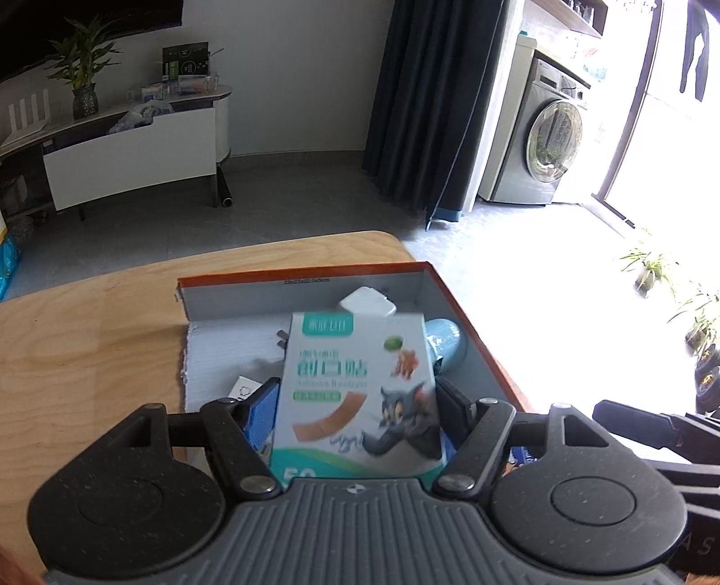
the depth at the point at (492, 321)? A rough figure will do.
934 millimetres
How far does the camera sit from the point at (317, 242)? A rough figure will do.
374 millimetres
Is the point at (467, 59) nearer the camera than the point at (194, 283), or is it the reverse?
The point at (194, 283)
